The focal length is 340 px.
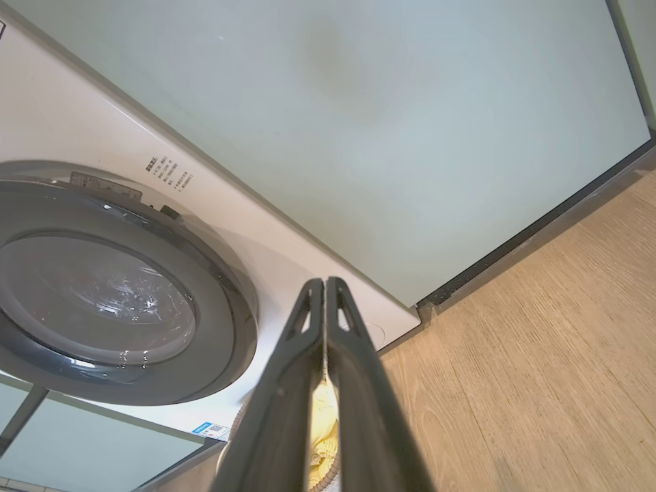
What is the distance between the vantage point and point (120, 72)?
34.3 centimetres

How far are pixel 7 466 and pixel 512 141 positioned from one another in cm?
143.8

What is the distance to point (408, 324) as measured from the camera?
0.64 meters

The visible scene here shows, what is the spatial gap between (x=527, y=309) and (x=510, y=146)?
272mm

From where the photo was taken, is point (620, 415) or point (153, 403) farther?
point (153, 403)

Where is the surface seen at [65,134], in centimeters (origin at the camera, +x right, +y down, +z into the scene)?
(-29.2, -12.4, 37.0)

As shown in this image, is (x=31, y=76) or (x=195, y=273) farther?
(x=195, y=273)

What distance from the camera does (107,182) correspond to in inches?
15.94

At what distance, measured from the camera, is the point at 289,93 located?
374 mm

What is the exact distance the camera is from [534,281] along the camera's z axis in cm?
56.5

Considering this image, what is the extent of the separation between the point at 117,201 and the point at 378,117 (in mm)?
311

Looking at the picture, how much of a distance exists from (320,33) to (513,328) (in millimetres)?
508

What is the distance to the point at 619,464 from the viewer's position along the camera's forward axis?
359mm

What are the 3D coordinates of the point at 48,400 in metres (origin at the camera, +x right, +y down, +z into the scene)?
(-0.605, 0.331, 0.676)

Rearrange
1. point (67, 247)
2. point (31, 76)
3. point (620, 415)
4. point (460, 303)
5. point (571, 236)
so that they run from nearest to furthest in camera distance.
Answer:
point (31, 76), point (620, 415), point (67, 247), point (571, 236), point (460, 303)

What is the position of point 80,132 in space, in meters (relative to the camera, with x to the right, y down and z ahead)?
(-0.274, -0.126, 0.371)

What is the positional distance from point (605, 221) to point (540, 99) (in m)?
0.27

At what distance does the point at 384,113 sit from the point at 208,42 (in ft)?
0.65

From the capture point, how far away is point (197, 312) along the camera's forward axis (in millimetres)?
518

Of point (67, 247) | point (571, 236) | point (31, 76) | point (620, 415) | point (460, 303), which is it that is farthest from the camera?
point (460, 303)

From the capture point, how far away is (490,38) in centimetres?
36.8

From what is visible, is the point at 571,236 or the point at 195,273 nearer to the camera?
the point at 195,273

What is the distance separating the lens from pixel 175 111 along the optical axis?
37.1cm
